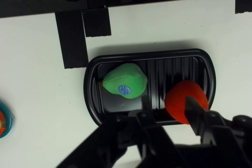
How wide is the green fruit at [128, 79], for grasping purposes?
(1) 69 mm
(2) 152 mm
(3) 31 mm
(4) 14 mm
(1)
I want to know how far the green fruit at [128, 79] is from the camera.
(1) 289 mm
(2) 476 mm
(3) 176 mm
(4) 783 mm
(1)
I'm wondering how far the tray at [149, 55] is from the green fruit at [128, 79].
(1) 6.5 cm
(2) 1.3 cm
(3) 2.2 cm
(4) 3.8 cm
(1)
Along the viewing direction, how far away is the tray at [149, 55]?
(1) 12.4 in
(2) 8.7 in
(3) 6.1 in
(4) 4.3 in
(1)
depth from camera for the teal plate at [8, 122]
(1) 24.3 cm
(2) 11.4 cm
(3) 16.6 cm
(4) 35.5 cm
(4)
